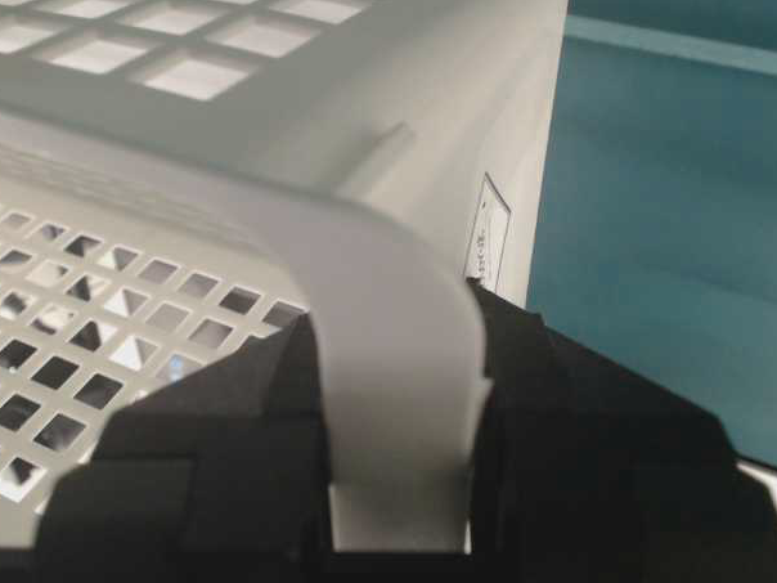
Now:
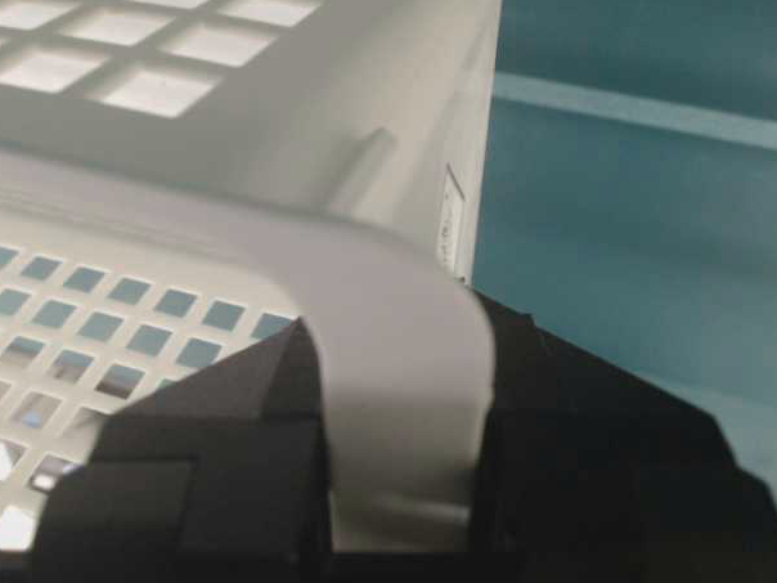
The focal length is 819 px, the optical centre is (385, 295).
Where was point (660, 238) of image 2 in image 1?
out of view
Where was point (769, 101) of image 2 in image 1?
out of view
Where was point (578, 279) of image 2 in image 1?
[707, 212]
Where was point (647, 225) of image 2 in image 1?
[772, 164]
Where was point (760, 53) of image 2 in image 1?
out of view
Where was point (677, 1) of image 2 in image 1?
out of view
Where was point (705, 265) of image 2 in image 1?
out of view
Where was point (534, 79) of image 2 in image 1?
[682, 35]
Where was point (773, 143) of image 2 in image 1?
out of view
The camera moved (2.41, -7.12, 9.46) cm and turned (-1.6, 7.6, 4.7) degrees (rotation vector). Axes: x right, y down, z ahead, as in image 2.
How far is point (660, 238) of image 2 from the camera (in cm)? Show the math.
In image 1: out of view, so can't triangulate
Depth ≈ 40.8 cm
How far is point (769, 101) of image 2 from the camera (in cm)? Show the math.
In image 1: out of view, so can't triangulate
Depth ≈ 35.7 cm
